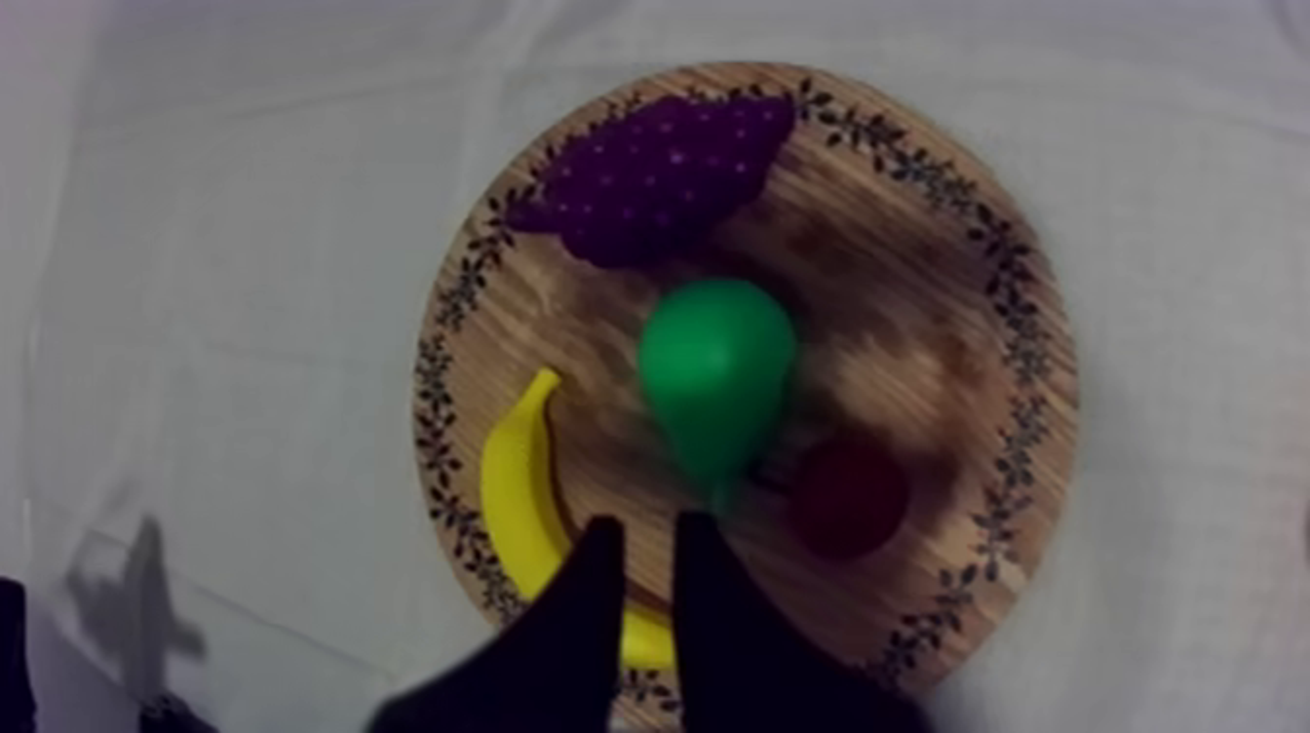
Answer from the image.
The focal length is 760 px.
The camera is 322 mm above the table.
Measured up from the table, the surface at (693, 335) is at 53 mm.
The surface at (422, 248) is 0 mm above the table.
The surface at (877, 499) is 20 mm above the table.
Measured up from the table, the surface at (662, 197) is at 42 mm.
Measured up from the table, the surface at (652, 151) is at 49 mm.
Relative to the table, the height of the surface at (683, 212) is 34 mm.
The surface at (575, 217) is 49 mm above the table.
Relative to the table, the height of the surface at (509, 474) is 28 mm.
